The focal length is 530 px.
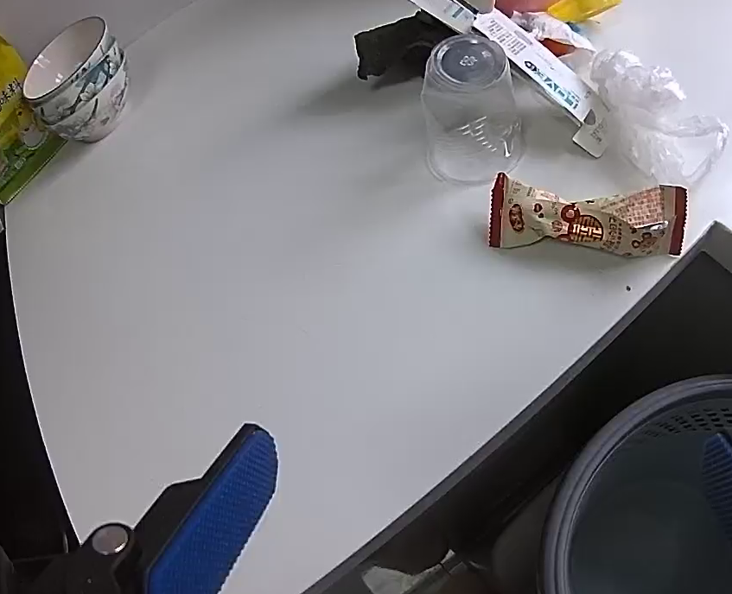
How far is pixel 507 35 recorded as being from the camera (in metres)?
0.342

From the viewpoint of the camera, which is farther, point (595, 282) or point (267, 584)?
point (595, 282)

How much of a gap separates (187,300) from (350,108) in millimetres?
205

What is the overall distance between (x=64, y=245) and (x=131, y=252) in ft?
0.338

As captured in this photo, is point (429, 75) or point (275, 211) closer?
point (429, 75)

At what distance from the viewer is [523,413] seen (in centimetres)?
28.0

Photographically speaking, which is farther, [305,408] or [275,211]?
[275,211]

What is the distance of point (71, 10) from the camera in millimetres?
474

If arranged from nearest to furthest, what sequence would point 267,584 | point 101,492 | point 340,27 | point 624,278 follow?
1. point 267,584
2. point 624,278
3. point 101,492
4. point 340,27

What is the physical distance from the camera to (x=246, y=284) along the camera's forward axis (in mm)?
367

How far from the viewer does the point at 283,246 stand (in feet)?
1.227

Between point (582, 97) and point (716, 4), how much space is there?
0.266 m

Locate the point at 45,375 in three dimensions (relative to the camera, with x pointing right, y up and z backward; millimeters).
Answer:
(-275, -66, -384)

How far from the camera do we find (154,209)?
0.434 meters

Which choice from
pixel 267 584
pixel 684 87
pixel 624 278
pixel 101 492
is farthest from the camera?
pixel 684 87

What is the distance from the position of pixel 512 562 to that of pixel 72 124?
653 millimetres

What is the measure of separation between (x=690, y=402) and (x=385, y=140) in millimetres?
305

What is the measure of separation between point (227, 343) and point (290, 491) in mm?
110

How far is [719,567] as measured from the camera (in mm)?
418

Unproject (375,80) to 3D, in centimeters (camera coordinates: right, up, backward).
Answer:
(0.2, 18.9, -44.1)

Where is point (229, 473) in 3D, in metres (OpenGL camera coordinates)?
(-0.028, -0.034, -0.097)

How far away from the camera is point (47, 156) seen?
53.5 centimetres

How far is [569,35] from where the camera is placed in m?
0.369
